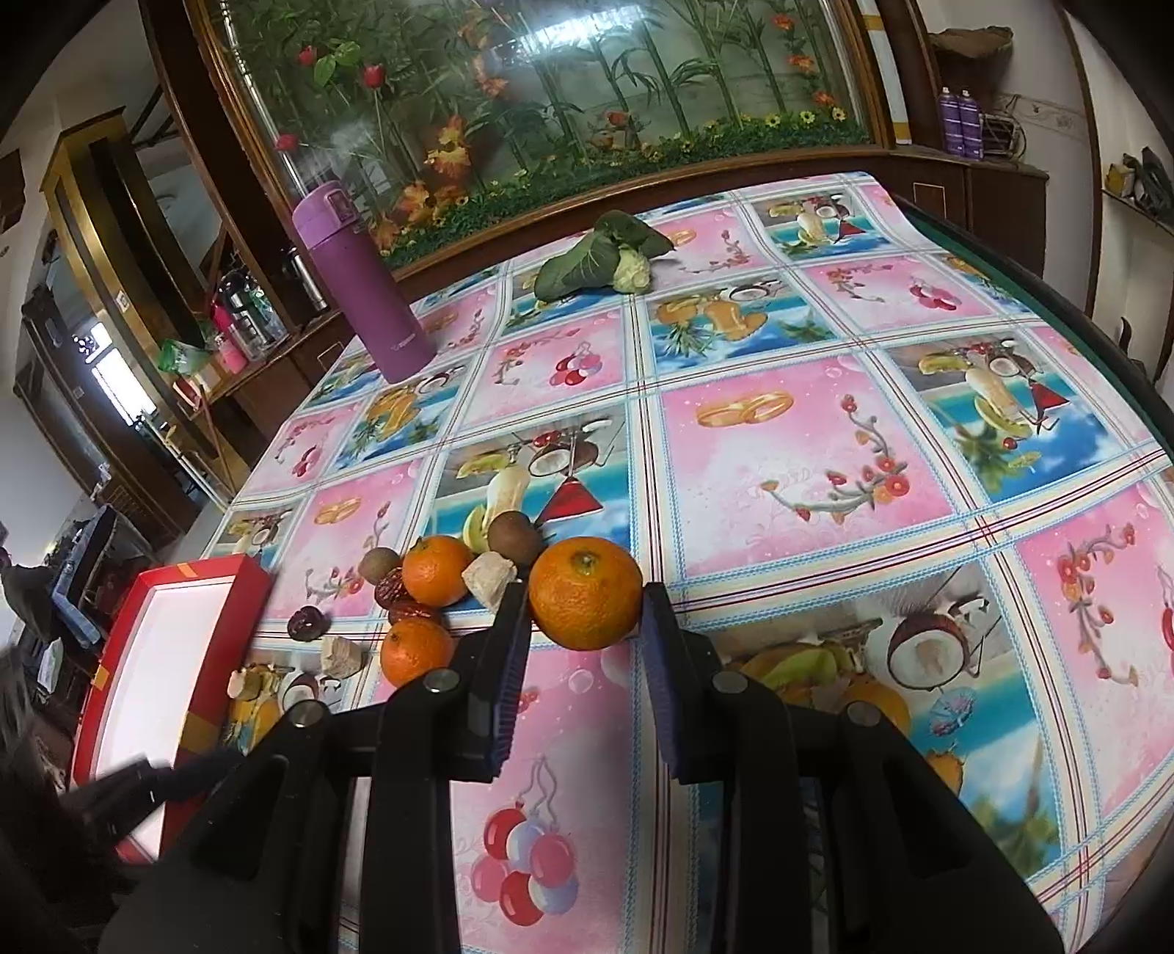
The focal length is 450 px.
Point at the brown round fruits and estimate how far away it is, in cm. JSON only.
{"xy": [514, 538], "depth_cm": 19.7}
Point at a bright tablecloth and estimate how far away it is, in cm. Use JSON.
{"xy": [808, 456], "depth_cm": 19.3}
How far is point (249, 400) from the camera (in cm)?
137.1
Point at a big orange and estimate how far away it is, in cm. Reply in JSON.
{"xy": [585, 593], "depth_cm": 11.0}
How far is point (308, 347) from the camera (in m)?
1.283
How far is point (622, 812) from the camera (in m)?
0.117
